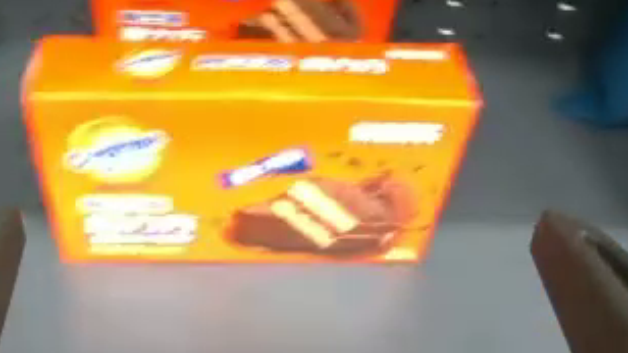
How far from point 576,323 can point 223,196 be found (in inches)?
7.72

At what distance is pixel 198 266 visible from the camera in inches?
12.60

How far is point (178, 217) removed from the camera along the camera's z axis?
11.61 inches

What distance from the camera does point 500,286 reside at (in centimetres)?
34.0

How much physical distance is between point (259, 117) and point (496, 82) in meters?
0.255

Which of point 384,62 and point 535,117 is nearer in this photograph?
point 384,62

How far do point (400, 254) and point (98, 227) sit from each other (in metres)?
0.148

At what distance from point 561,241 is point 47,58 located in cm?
20.7

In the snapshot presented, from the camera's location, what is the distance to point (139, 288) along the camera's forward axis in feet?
1.003

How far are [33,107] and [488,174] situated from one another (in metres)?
0.259

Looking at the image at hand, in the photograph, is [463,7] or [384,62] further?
[463,7]

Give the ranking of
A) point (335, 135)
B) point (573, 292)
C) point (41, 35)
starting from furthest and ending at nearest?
point (41, 35)
point (335, 135)
point (573, 292)

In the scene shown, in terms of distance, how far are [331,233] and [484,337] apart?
8.5 centimetres

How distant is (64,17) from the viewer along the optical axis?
43.1cm

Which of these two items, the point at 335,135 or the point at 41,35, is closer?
the point at 335,135

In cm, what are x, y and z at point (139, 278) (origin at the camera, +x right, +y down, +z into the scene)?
(-8.3, 4.9, 31.0)

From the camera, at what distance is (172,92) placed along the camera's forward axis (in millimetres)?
249

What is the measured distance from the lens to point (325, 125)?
0.885 feet

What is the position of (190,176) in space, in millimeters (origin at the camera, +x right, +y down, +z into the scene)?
(-52, 0, 279)

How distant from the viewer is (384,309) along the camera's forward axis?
1.045 feet

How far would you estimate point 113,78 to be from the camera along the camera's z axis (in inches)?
9.87

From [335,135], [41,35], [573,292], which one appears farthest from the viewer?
[41,35]

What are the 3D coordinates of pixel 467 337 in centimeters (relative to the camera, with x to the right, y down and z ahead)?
(7.0, 7.5, 31.4)
